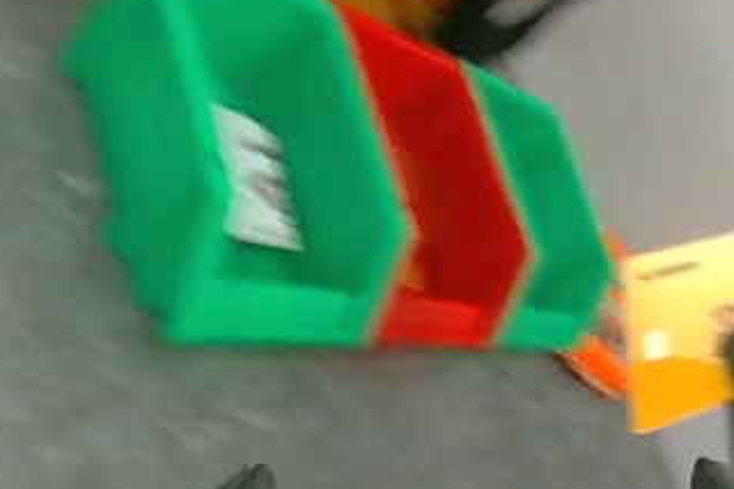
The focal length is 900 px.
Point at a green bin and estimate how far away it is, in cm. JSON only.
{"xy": [299, 83], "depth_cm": 47.6}
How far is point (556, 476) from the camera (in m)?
0.629
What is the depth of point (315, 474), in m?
0.446
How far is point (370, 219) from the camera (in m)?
0.452
